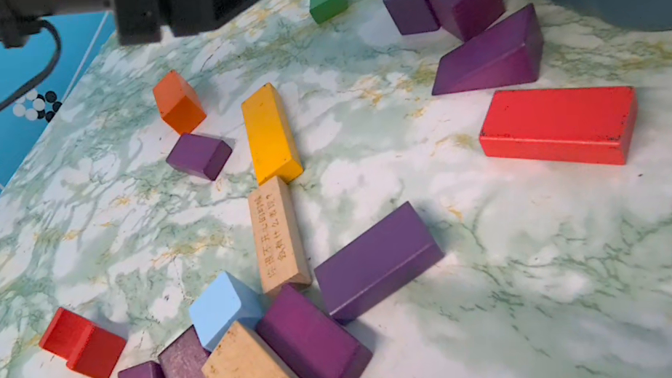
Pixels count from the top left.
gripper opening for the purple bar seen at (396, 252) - 3 cm
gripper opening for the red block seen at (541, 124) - 3 cm
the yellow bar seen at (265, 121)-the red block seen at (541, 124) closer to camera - the red block
